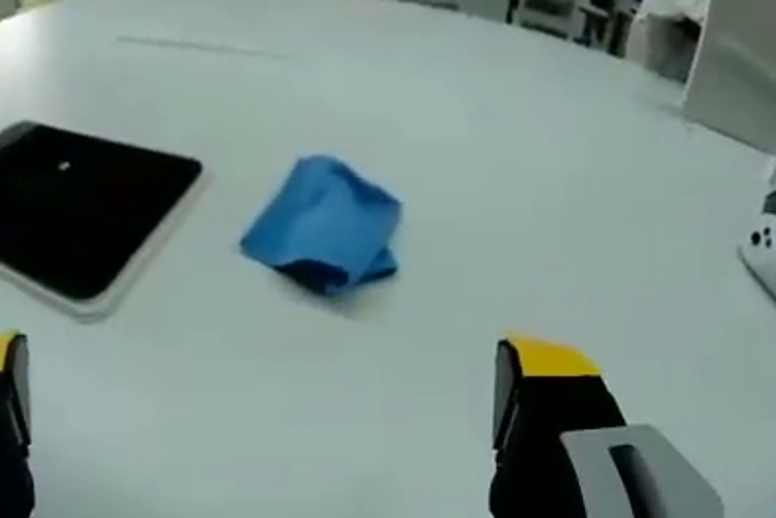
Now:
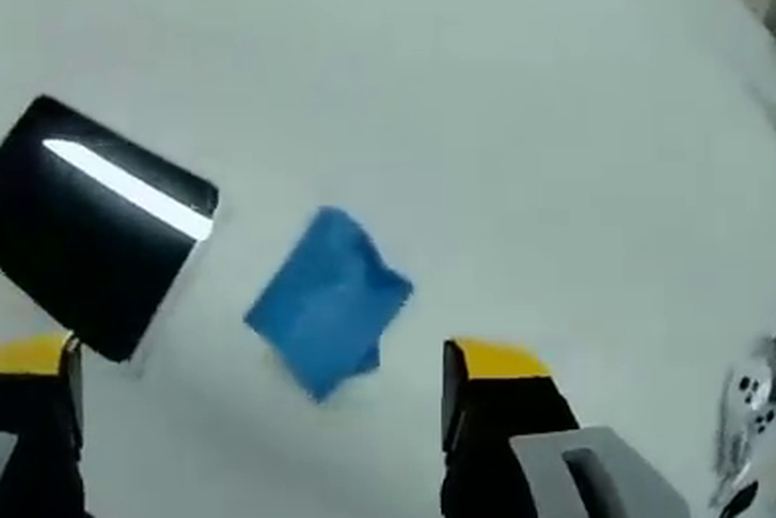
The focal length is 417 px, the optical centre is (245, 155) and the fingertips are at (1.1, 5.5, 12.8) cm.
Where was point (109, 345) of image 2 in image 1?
[80, 284]
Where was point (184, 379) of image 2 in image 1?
[170, 307]
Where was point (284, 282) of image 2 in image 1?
[275, 210]
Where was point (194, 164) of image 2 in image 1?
[175, 151]
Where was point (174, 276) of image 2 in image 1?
[158, 219]
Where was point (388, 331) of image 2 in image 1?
[394, 241]
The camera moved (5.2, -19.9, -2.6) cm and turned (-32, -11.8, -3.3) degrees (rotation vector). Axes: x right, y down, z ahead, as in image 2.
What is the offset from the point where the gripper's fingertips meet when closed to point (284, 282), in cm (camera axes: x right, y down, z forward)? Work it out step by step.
In image 1: (275, 210)
Lens distortion: small
With the camera's turn undone = (275, 210) rotated by (32, 11.8, 3.3) degrees = (377, -34)
Shift in y = -34 - 282 = -316 px
Pixels from centre = -34 - 155 = -189 px
Depth = (focal length · move down - pixels from centre · move ahead) / shift = (417 · (-19.9) - (-189) · (-2.6)) / (-316) = (-8298.3 - 491.4) / (-316) = -8789.7 / (-316) = 27.8 cm
Right of the camera ≈ 2.7 cm
Down from the camera ≈ 8.8 cm
Offset = (right, down, depth) - fingertips = (2.7, 8.8, 27.8) - (1.1, 5.5, 12.8) = (1.6, 3.3, 15.0) cm
If I closed now, would that point be between the fingertips? no
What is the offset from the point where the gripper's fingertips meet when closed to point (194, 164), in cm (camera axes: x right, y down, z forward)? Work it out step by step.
In image 1: (175, 151)
Lens distortion: small
With the camera's turn undone = (175, 151) rotated by (32, 11.8, 3.3) degrees = (267, -112)
Shift in y = -112 - 164 = -276 px
Pixels from centre = -112 - 155 = -267 px
Depth = (focal length · move down - pixels from centre · move ahead) / shift = (417 · (-19.9) - (-267) · (-2.6)) / (-276) = (-8298.3 - 694.2) / (-276) = -8992.5 / (-276) = 32.6 cm
Right of the camera = (x - centre x) · depth / focal length = (194 - 245) · 32.6 / 417 = -4.0 cm
Down from the camera = (y - centre y) · depth / focal length = (164 - 155) · 32.6 / 417 = 0.7 cm
Offset = (right, down, depth) - fingertips = (-4.0, 0.7, 32.6) - (1.1, 5.5, 12.8) = (-5.1, -4.8, 19.8) cm
If I closed now, would that point be between the fingertips? no
